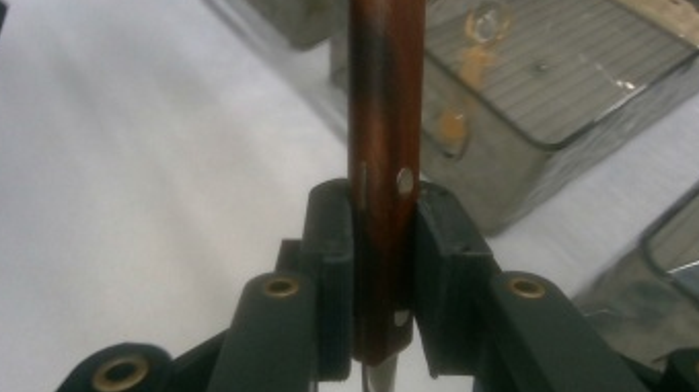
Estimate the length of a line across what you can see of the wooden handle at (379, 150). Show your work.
True span ≈ 1.3 cm
Edge pixels: (350, 150), (418, 150)
Apparent span = 418 − 350 = 68 px
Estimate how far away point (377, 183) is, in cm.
8.5
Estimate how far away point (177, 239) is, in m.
0.23
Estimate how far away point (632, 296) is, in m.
0.16
